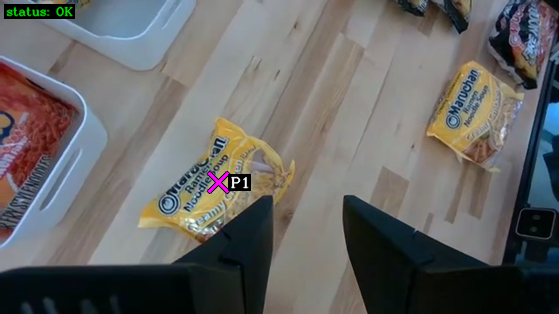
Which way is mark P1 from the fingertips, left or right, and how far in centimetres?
Maybe 7.6 cm left.
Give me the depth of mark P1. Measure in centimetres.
Looks like 29.3 cm.
